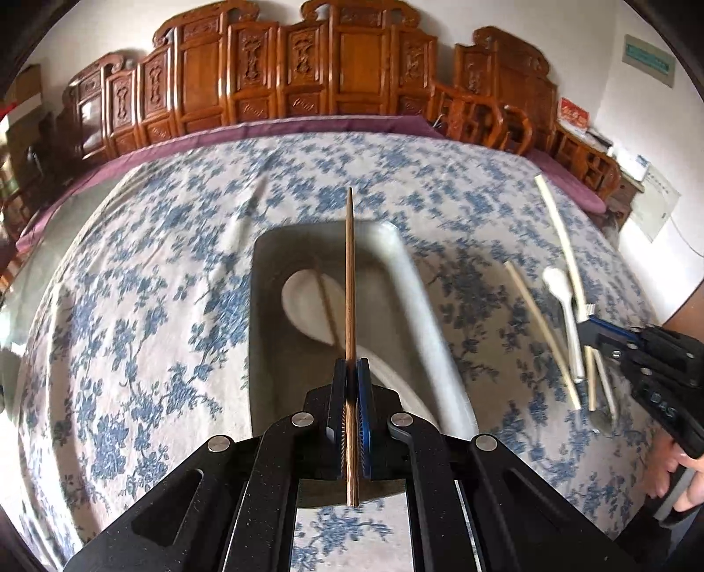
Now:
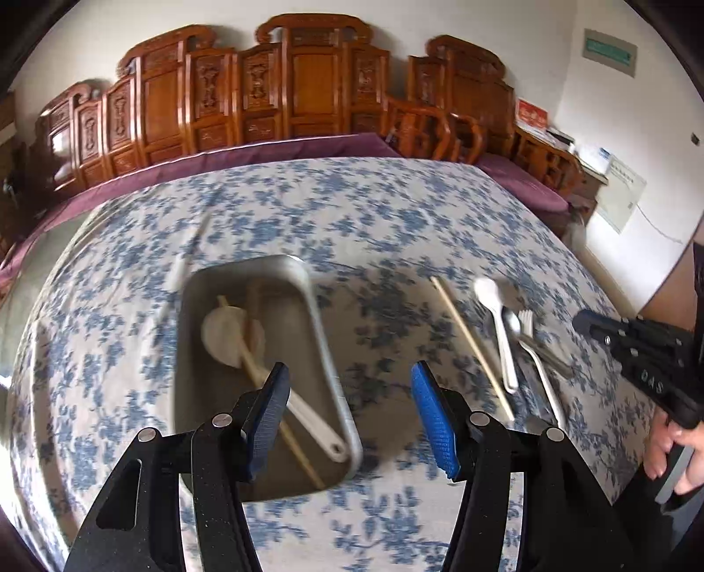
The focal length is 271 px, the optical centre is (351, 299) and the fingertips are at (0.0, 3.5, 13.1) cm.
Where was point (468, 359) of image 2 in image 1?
[542, 346]
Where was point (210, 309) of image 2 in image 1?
[286, 270]
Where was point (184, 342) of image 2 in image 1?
[255, 305]
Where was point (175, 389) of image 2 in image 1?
[248, 361]
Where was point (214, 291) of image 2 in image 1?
[289, 252]
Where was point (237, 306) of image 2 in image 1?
[318, 270]
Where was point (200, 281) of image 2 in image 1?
[273, 240]
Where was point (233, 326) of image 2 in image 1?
[316, 291]
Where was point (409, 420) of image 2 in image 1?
[495, 404]
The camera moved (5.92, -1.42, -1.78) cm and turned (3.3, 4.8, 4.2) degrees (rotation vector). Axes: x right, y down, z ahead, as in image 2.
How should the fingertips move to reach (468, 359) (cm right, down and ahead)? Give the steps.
In image 1: (542, 346)
Lens distortion: too large to triangulate
Depth ≈ 25.5 cm
Right of the camera ≈ 12.0 cm
Down from the camera ≈ 6.2 cm
From the fingertips = (right, down, depth) - fingertips = (12.0, 6.2, 25.5) - (0.0, 3.5, 13.1) = (12.0, 2.7, 12.4) cm
Would the fingertips close on that exact spot? no
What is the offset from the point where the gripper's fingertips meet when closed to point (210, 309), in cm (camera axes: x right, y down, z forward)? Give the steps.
In image 1: (286, 270)
Lens distortion: too large to triangulate
Depth ≈ 23.6 cm
Right of the camera ≈ -13.6 cm
Down from the camera ≈ 0.9 cm
From the fingertips = (right, down, depth) - fingertips = (-13.6, 0.9, 23.6) - (0.0, 3.5, 13.1) = (-13.6, -2.6, 10.5) cm
Would the fingertips close on that exact spot? no
